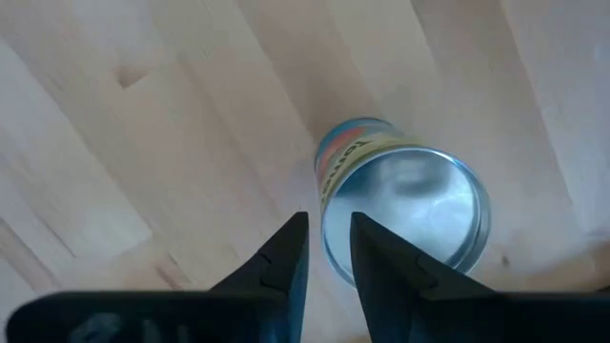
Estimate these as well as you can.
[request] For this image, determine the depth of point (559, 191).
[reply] approximately 21.4 cm
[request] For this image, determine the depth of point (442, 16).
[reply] approximately 18.6 cm
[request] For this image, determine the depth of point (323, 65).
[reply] approximately 19.6 cm
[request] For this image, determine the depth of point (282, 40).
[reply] approximately 19.3 cm
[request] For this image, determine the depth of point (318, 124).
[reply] approximately 20.7 cm
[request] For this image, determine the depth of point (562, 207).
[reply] approximately 21.7 cm
